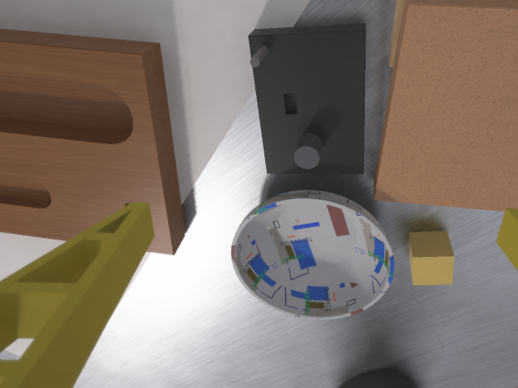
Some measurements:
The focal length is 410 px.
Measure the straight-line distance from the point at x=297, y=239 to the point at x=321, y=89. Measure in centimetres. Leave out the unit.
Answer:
12.4
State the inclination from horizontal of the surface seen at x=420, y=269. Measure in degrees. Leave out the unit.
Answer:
0
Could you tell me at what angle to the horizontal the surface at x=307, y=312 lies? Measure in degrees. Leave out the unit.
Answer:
83
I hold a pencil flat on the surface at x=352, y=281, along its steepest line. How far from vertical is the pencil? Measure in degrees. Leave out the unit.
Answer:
44
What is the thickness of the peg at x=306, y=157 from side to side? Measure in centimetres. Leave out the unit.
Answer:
1.5
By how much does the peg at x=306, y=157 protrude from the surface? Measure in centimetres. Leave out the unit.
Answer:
1.7
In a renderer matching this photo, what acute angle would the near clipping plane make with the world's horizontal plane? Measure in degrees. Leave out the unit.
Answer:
37
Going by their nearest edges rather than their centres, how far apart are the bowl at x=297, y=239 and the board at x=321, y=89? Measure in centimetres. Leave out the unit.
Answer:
1.1
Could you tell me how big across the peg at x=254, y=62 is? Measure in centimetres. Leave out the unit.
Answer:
0.5
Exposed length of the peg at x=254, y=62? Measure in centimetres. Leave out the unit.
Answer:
2.2
